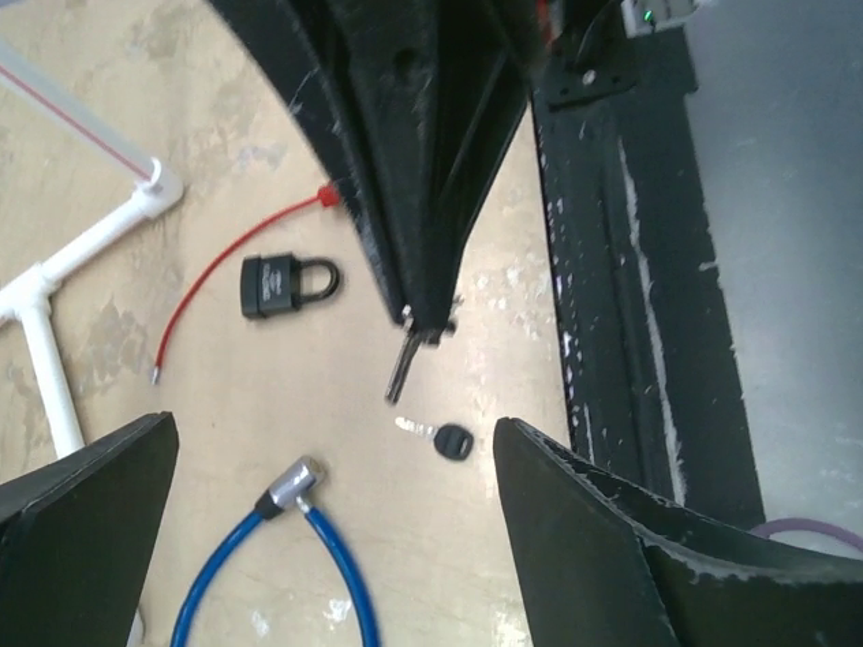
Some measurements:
What depth does the camera see the black padlock at (x=286, y=285) at (cm)? Just the number.

51.2

L/R offset to the black padlock at (x=286, y=285) from the tips (cm)? Just the number. Positive means left.

5.9

